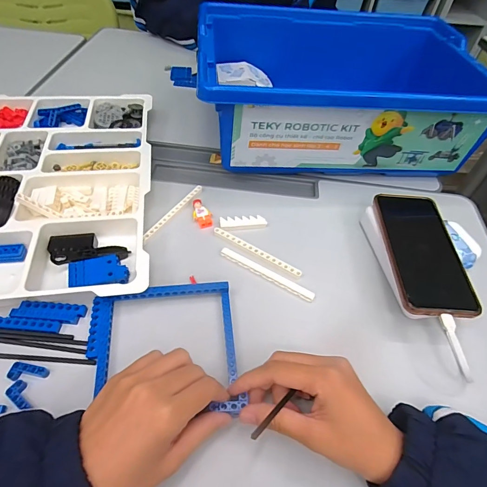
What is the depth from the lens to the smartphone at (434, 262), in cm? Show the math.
Opposite edges: (402, 196), (453, 316)
Physical size across the view: about 14.4 cm
Apparent size = sqrt((453 - 402)^2 + (316 - 196)^2) = 130 px
Focal length: about 340 px
Depth = focal length * physical size / apparent size = 340 * 14.4 / 130 = 37.7 cm
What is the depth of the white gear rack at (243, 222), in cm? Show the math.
Opposite edges: (219, 223), (267, 221)
Physical size across the view: about 6.0 cm
Apparent size = sqrt((267 - 219)^2 + (223 - 221)^2) = 48 px
Depth = focal length * physical size / apparent size = 340 * 6.0 / 48 = 42.5 cm
